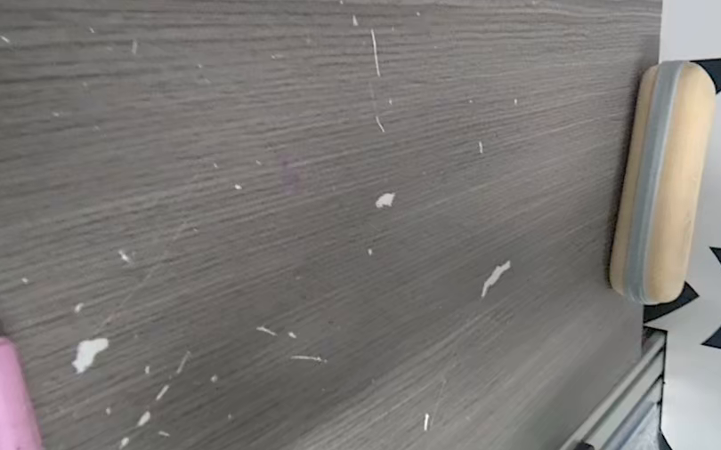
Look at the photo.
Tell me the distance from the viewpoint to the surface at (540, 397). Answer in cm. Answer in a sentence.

The camera sees the surface at (540, 397) at a depth of 40.8cm.

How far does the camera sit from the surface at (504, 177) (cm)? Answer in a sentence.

From the viewpoint of this photo, the surface at (504, 177) is 34.2cm away.

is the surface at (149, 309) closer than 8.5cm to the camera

No.

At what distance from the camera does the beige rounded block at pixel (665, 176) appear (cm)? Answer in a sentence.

Relative to the camera, the beige rounded block at pixel (665, 176) sits at a depth of 45.9cm.

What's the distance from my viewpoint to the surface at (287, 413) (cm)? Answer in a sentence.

Along the camera's viewing axis, the surface at (287, 413) is 22.7cm out.

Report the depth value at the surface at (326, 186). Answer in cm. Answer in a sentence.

The z-distance from the camera to the surface at (326, 186) is 23.5cm.

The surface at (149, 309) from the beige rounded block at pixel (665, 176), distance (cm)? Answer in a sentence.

Measured in 3D, the distance from the surface at (149, 309) to the beige rounded block at pixel (665, 176) is 40.9cm.

